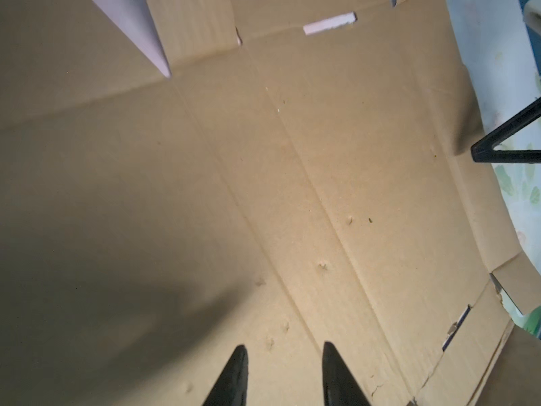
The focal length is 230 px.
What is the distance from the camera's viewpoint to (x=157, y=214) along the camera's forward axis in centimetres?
12.0

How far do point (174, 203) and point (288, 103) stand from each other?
3.76 inches

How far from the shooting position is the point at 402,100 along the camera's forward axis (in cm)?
20.4

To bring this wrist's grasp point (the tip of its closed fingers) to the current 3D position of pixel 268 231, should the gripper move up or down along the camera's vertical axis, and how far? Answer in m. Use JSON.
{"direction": "up", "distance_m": 0.041}

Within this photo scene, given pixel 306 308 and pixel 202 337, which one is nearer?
pixel 202 337

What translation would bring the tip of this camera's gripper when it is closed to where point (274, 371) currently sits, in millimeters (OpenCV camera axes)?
(-2, 37, 40)

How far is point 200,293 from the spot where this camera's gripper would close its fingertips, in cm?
5.4

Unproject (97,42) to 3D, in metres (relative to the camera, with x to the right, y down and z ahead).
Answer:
(-0.083, -0.072, 0.121)

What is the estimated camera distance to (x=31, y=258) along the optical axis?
0.330ft

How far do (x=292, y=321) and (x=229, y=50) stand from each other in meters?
0.161

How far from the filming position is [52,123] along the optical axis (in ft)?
0.362

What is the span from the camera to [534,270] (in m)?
0.249

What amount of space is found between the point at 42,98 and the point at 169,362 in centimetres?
12.8

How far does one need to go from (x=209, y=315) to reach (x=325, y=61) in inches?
7.07

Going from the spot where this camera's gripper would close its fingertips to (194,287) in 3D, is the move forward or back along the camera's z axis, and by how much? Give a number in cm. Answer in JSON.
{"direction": "forward", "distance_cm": 3.1}

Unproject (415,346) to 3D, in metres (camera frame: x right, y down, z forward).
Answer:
(0.122, 0.113, 0.176)

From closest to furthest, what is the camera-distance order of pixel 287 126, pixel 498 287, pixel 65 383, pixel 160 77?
1. pixel 65 383
2. pixel 160 77
3. pixel 287 126
4. pixel 498 287

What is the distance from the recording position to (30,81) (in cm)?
11.0

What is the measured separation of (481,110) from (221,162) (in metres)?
0.319

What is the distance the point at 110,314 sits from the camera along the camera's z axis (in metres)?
0.107

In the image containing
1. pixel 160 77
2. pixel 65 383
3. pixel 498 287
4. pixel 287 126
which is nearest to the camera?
pixel 65 383

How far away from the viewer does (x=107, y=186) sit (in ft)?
0.373

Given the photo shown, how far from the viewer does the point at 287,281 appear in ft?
0.461

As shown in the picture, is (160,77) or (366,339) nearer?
(160,77)

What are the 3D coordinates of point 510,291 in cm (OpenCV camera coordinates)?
(26.9, 9.2, 23.3)

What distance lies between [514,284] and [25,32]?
43.3 centimetres
